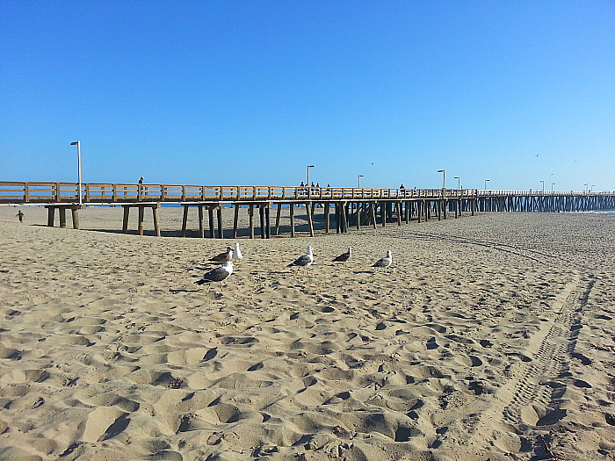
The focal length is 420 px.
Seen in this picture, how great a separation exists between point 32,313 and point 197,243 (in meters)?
9.49

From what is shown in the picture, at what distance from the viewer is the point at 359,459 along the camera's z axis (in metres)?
2.89

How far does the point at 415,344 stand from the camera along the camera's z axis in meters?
5.18

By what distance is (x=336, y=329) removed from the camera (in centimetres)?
566

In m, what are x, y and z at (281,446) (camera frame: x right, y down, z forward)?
(-0.19, 1.56, 3.03)

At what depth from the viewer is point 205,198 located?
22.6 m

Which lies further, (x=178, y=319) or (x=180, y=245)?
(x=180, y=245)

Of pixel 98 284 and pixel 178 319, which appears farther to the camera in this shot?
pixel 98 284

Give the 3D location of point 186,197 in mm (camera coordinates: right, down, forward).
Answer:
(-6331, -1750, 21938)

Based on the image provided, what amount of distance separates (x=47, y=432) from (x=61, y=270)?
6270mm

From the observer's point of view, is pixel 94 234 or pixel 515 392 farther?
pixel 94 234

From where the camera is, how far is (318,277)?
9.23m

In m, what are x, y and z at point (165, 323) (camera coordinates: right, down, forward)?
(-1.90, 1.25, 5.61)

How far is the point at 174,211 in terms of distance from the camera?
66.2 meters

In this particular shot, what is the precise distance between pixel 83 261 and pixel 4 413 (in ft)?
22.8

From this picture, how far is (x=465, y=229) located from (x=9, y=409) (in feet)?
94.9

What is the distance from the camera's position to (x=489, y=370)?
4.49 metres

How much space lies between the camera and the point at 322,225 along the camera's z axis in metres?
42.9

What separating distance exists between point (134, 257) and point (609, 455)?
1000 cm

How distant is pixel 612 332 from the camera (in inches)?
233

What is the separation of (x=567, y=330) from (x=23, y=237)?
14.0 m

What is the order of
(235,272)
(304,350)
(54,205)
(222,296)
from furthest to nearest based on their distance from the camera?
(54,205) → (235,272) → (222,296) → (304,350)

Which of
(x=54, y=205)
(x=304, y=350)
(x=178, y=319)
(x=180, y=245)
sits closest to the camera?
(x=304, y=350)
